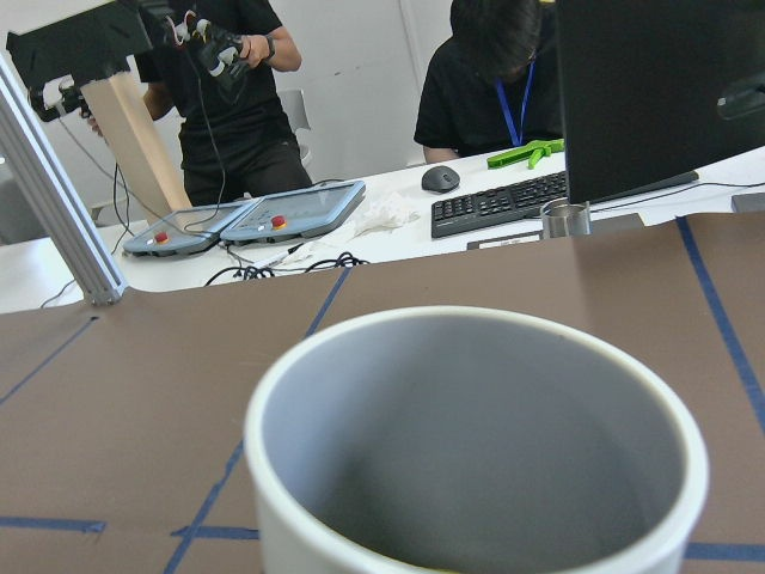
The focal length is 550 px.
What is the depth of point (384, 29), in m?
2.355
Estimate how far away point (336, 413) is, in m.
0.135
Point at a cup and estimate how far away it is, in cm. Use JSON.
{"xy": [423, 439], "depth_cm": 14.7}
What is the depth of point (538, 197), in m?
0.968
